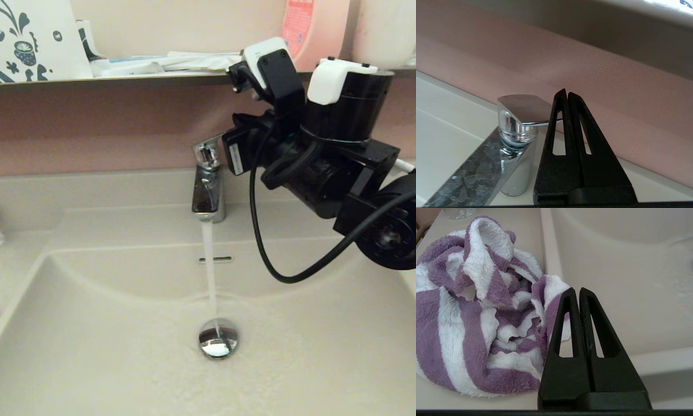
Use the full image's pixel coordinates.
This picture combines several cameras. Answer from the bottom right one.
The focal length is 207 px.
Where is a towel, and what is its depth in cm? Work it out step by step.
Position in the image: (476, 314)
Edge pixels: (456, 391), (506, 230)
Size in the image = √((506 − 456)² + (391 − 230)²) = 169 px
Physical size ≈ 14.5 cm
Distance = focal length × physical size / size in the image = 207 × 14.5 / 169 = 17.8 cm
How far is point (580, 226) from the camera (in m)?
0.387
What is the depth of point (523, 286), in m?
0.216
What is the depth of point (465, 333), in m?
0.189
